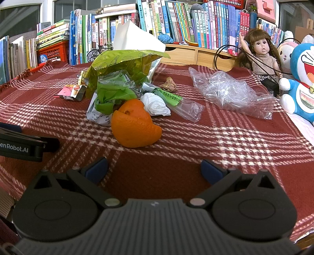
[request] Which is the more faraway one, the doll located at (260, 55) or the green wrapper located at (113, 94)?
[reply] the doll
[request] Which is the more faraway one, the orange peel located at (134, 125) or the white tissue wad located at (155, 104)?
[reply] the white tissue wad
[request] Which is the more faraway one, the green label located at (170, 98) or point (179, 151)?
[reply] the green label located at (170, 98)
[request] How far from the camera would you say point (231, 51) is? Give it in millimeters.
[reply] 497 millimeters
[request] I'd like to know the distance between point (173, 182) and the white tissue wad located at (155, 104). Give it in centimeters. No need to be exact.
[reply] 12 centimeters
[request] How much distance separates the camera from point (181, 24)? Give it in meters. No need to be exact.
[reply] 0.54 meters
